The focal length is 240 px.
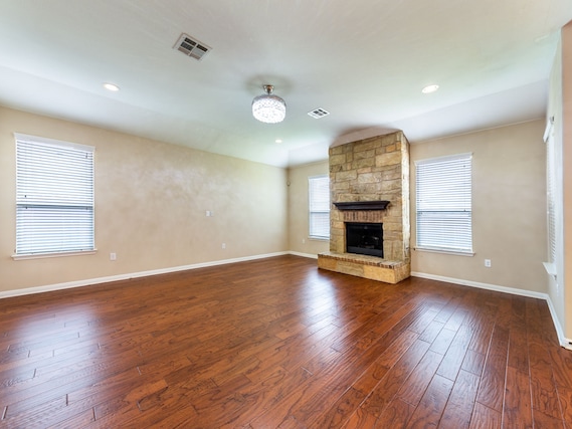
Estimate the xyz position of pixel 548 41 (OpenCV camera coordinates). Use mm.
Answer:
(2392, -1575, 2211)

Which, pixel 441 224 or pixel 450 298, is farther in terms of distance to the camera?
pixel 441 224

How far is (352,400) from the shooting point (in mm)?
1492

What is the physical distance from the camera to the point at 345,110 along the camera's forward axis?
12.1 feet

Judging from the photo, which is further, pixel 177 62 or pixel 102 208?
pixel 102 208

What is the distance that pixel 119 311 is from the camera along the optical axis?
2835 millimetres

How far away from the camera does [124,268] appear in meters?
4.27

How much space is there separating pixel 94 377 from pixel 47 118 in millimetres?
3917

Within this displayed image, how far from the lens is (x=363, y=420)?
1.34 metres

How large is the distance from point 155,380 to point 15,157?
389 centimetres

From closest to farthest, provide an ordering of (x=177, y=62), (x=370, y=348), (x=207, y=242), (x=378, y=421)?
1. (x=378, y=421)
2. (x=370, y=348)
3. (x=177, y=62)
4. (x=207, y=242)

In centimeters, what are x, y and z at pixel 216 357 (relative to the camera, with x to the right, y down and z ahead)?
(-57, 117, 195)

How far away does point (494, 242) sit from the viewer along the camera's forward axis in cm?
372

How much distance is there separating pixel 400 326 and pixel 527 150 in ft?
10.6

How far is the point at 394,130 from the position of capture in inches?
169

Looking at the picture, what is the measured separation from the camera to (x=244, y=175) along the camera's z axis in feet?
20.0

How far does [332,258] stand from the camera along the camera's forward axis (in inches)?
192

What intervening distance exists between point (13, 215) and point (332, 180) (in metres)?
5.32

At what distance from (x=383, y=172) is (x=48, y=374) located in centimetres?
489

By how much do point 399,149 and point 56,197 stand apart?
5.64m

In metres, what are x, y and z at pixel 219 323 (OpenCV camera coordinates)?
(-0.71, 1.17, 2.58)

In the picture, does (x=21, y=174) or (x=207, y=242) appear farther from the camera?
(x=207, y=242)

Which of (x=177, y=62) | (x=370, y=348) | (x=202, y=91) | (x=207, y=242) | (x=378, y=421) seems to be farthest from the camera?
(x=207, y=242)
